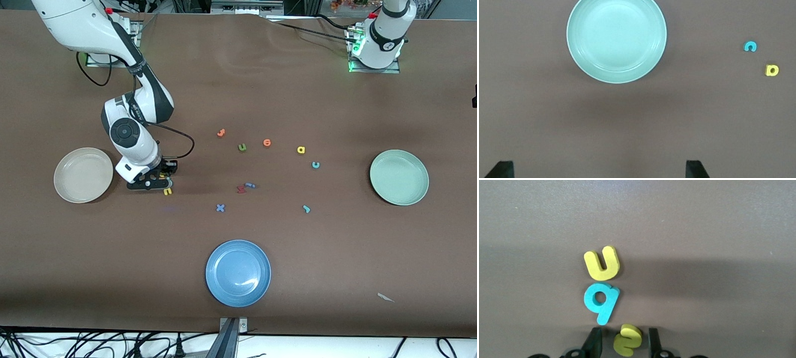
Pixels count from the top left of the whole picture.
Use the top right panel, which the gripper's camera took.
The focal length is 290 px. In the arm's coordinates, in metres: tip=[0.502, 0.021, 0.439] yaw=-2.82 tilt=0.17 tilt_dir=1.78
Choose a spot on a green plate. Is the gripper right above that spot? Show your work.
Green plate: pixel (615, 33)
Spot straight below the gripper: (617, 33)
Offset right in the picture ≈ -0.004 m
Offset up in the picture ≈ 0.000 m
Picture right, in the arm's axes = (cos(yaw), sin(yaw)) = (cos(-2.82), sin(-2.82)) = (-0.949, -0.316)
Picture up, in the arm's axes = (-sin(yaw), cos(yaw)) = (0.316, -0.949)
Move = offset right * picture right + offset up * picture up = -0.004 * (-0.949, -0.316) + 0.000 * (0.316, -0.949) = (0.004, 0.001) m
New position = tip + move = (0.502, 0.021) + (0.004, 0.001) = (0.506, 0.022) m
Length of the move = sqrt(0.004^2 + 0.001^2) = 0.004 m
Lined up (within 0.02 m)? 0.004 < 0.02, so yes
